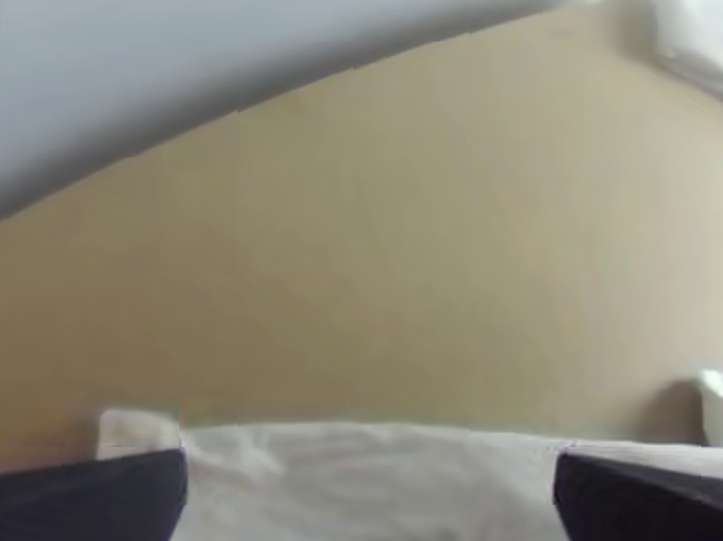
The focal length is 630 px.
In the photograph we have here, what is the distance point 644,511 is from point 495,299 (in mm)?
358

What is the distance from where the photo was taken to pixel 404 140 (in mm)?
498

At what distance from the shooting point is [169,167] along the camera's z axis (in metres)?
0.47

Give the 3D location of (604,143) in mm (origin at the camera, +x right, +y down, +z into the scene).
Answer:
(215, -115, 519)

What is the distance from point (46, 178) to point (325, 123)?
11.47 inches

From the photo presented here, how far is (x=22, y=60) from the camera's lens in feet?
1.48

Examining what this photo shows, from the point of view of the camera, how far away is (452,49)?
56.6cm

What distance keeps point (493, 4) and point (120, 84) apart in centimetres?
47.9

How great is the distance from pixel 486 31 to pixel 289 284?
0.35m

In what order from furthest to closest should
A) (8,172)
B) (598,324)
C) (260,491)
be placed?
(8,172) → (598,324) → (260,491)

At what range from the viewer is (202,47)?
0.56 m

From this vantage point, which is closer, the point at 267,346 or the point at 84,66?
the point at 267,346

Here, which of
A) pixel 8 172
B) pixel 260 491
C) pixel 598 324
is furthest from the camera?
pixel 8 172

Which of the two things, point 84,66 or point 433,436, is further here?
point 84,66

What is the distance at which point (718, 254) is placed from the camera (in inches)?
18.51

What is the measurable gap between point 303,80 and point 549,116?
0.29 metres

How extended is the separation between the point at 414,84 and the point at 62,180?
359 mm

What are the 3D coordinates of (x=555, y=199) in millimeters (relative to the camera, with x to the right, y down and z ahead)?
(154, -58, 480)

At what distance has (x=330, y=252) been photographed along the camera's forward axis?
439 mm

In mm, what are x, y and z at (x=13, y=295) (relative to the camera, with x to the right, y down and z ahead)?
(-251, 15, 403)

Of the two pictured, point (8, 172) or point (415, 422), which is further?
point (8, 172)

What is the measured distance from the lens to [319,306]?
0.42 meters

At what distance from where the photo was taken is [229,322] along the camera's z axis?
405mm
